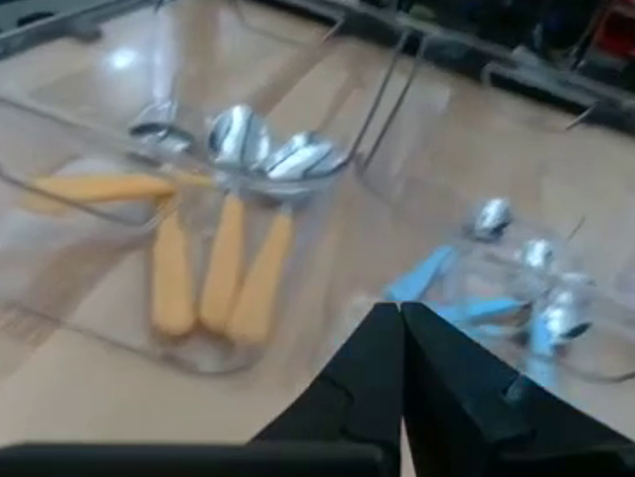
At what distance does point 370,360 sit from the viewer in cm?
7.9

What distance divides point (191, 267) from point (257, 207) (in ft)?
0.241

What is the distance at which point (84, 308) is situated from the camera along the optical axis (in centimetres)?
25.7

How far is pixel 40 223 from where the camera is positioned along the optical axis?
0.294 m

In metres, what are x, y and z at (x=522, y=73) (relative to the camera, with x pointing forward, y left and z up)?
(0.647, -0.235, 0.189)

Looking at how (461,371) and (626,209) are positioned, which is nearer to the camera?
(461,371)

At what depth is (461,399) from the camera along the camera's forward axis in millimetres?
68

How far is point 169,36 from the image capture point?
0.537m

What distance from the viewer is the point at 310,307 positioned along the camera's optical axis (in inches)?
11.64

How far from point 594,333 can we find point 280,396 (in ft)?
0.665

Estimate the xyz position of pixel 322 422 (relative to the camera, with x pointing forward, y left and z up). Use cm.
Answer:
(6.2, -0.1, -2.0)

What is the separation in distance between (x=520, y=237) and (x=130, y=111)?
0.954ft

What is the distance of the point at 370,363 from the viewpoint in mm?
78

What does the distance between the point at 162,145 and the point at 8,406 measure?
0.205 m

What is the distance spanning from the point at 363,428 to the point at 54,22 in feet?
1.688

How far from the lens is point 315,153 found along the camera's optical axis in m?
0.387

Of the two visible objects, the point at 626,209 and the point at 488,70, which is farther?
the point at 488,70

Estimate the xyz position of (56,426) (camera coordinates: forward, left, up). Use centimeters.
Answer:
(21.2, 9.4, -6.7)

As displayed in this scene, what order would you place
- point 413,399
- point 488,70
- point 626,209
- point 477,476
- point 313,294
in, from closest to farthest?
point 477,476 → point 413,399 → point 313,294 → point 626,209 → point 488,70

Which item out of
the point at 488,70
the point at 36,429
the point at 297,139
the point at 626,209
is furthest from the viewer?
the point at 488,70

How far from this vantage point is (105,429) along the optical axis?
0.704 ft

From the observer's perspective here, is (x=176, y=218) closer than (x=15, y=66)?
Yes

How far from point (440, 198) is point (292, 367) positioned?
213 millimetres
